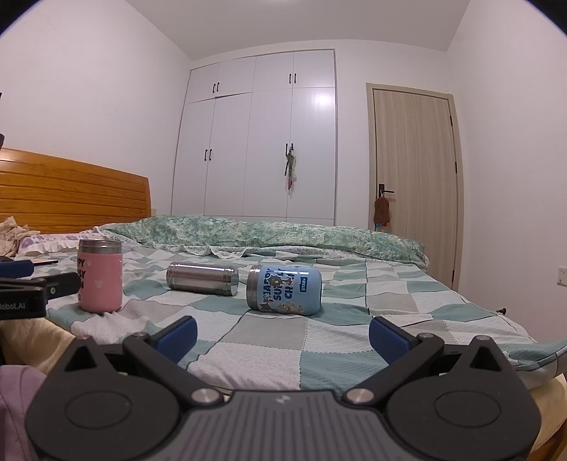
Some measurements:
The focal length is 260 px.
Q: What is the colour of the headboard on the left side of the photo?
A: The headboard is orange-brown.
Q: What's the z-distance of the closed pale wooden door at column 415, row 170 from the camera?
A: 2.09 m
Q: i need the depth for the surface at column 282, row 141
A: 2.33 m
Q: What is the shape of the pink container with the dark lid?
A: Cylindrical
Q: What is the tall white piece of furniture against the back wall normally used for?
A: Storing clothes and belongings
